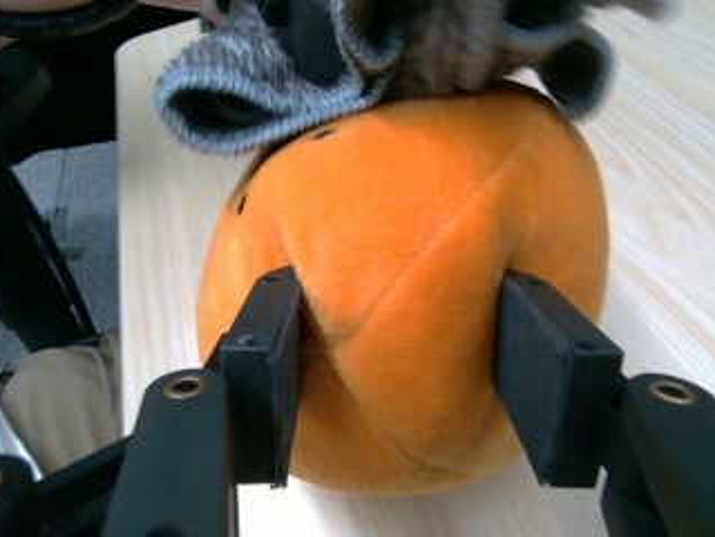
closest to cam between the point at (702, 227) and the point at (403, 213)?
=> The point at (403, 213).
quick check: the point at (275, 406) or the point at (530, 215) closer to cam?
=> The point at (275, 406).
Determine whether the point at (110, 198) is positioned at a distance of less than 3000 millimeters from the camera.
=> Yes.
